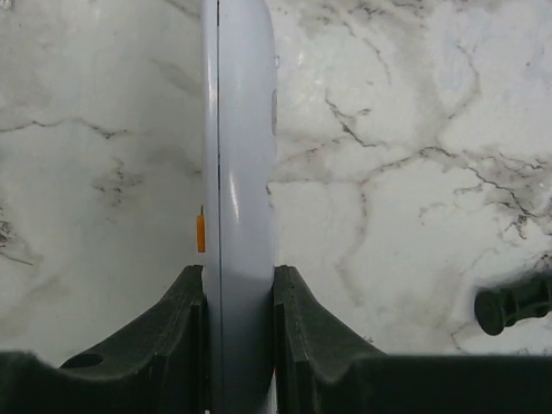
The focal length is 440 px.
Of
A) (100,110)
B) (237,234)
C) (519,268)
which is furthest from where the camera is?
(519,268)

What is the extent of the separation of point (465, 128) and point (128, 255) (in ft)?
0.483

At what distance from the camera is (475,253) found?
210 millimetres

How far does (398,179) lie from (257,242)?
9.3 cm

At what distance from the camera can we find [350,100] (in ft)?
0.551

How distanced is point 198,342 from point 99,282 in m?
0.066

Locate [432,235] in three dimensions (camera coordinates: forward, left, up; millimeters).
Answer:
(199, -70, -13)

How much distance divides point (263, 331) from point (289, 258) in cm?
6.4

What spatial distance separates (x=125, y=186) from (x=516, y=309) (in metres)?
0.188

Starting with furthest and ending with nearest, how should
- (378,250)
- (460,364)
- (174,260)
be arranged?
(378,250)
(174,260)
(460,364)

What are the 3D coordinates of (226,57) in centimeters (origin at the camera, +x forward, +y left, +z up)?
(10.2, 1.1, 3.5)

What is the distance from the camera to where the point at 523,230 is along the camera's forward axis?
0.217 metres

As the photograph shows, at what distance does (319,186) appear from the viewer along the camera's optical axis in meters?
0.173

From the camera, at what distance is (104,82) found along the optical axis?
0.454 ft

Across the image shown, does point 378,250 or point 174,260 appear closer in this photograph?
point 174,260

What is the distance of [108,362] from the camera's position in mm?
70

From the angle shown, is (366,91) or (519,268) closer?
(366,91)

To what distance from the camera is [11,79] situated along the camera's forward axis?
13.0 cm

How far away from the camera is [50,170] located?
0.140m

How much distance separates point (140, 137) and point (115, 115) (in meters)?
0.011

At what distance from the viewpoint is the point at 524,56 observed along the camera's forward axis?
189 millimetres

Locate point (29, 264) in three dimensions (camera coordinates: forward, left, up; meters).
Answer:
(0.145, 0.084, -0.020)

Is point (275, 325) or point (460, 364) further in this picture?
point (275, 325)
